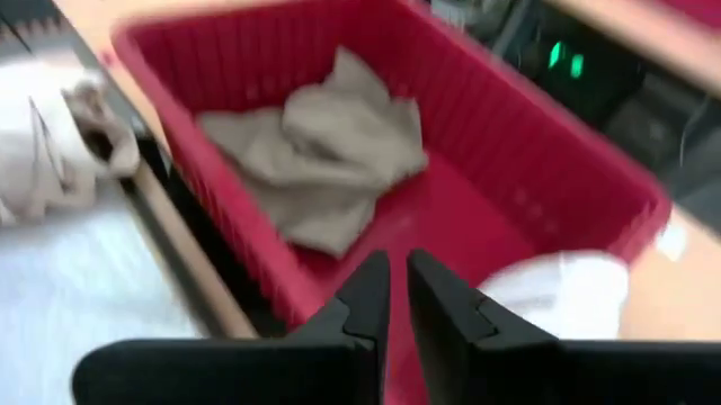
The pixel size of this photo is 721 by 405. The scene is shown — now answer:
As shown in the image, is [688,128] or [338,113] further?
[688,128]

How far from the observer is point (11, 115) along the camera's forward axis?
0.471m

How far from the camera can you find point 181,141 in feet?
1.165

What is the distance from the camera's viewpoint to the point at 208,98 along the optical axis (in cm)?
52.7

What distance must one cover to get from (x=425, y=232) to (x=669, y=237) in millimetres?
478

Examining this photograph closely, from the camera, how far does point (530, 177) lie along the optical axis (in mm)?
544

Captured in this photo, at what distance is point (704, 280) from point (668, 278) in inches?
2.75

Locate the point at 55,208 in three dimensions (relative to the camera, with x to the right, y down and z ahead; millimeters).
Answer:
(-442, 6, 522)

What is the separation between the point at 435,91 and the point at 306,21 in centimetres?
23.2

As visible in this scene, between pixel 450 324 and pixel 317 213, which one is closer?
pixel 450 324

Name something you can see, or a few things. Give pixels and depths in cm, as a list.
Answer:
- white cloth (551, 294): 34.4 cm

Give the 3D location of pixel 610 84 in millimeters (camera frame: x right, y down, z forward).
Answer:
(1334, -642, 1942)

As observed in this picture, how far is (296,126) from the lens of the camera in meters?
0.551

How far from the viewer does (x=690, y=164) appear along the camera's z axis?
210.0 cm

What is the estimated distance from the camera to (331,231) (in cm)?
52.0

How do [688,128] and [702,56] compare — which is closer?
[702,56]

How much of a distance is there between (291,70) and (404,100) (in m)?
0.206

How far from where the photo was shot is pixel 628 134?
2.205 meters
